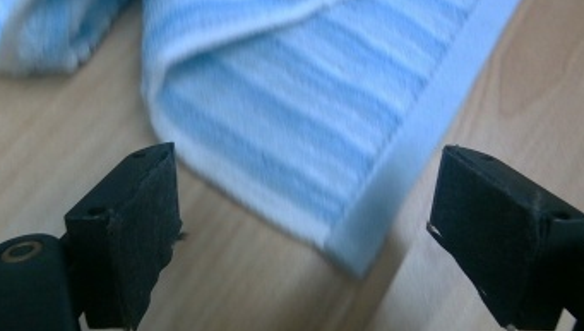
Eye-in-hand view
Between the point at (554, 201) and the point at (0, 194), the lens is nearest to the point at (554, 201).
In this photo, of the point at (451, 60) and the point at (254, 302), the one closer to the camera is the point at (254, 302).
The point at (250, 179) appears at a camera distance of 11.7 cm.
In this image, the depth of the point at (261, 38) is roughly 13.2 cm.
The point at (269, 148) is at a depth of 12.1 cm.
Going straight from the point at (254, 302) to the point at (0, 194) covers 8.3 cm.
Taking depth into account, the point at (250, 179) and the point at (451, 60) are 8.6 cm apart.
